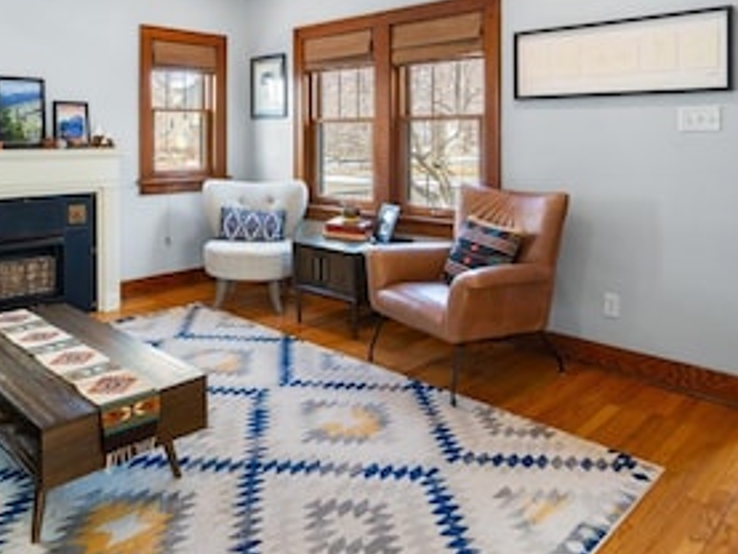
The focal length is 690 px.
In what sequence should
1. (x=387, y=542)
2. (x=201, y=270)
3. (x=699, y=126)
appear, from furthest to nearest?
(x=201, y=270) > (x=699, y=126) > (x=387, y=542)

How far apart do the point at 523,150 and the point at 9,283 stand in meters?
3.28

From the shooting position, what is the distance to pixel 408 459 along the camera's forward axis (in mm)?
2804

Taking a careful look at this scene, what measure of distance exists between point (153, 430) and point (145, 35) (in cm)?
360

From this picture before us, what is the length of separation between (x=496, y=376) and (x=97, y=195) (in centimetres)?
285

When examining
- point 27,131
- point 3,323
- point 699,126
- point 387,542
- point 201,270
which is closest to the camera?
point 387,542

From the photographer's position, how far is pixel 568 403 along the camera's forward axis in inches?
136

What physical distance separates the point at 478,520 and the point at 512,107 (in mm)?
2480

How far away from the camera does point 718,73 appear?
133 inches

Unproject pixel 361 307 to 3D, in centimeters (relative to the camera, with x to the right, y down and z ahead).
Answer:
(-10, 17, 469)

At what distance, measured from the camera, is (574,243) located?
3.96 meters

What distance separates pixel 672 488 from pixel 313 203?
332 centimetres

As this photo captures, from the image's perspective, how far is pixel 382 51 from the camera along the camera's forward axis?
4.66m

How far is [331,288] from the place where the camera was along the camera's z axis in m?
4.51

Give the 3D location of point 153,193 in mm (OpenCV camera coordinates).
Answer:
(-1711, -668, 5123)

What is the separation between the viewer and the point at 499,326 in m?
3.55

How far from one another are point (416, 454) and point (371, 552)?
0.68m

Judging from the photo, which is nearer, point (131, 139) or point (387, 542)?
point (387, 542)

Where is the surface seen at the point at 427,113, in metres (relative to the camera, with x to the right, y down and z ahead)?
(0.36, -1.14, 4.68)

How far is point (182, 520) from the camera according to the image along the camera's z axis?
89.3 inches

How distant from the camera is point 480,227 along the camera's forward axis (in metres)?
3.84

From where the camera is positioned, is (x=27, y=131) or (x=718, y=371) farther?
(x=27, y=131)
